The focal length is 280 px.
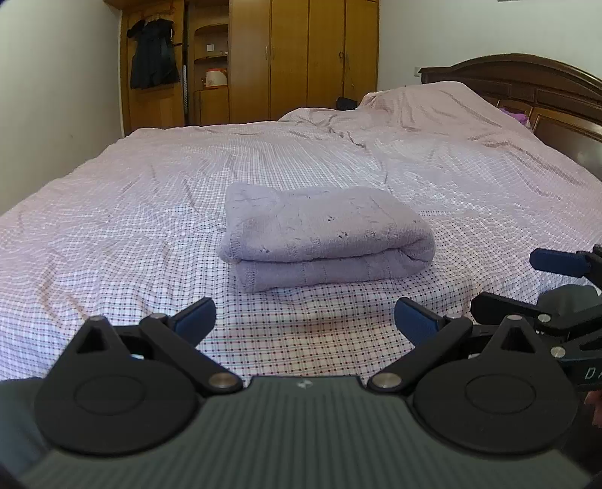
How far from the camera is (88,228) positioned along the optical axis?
37.0 centimetres

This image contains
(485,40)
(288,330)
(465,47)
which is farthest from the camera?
(465,47)

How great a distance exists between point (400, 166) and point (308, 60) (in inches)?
95.58

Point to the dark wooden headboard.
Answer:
[527,83]

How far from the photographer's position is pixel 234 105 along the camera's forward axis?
2573mm

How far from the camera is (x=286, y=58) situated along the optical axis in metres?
2.442

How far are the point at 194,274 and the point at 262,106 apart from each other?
273.7 centimetres

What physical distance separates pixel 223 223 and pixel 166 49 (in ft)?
10.453

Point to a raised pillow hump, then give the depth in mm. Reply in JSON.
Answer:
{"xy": [433, 102], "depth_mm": 1225}

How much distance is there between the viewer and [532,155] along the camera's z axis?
72.4 cm

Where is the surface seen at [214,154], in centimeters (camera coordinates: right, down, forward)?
(-28.2, -25.4, 80.3)

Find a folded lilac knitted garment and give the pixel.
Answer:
[324,237]

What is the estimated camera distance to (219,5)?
2.311m

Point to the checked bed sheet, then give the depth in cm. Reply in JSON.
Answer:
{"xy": [113, 226], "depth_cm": 38.1}

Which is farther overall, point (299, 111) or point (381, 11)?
point (381, 11)

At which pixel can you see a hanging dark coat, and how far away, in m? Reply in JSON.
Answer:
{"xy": [152, 55], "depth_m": 2.292}

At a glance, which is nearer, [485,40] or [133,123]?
[485,40]

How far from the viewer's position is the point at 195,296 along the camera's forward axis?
0.863ft

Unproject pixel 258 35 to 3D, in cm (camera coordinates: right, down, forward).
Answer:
(-48.5, -203.9, 226.8)

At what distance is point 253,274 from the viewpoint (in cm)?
25.6

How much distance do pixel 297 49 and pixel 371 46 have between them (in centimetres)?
85.0

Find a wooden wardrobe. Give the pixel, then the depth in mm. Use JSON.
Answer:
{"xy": [301, 56], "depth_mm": 2467}

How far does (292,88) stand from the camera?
102.74 inches
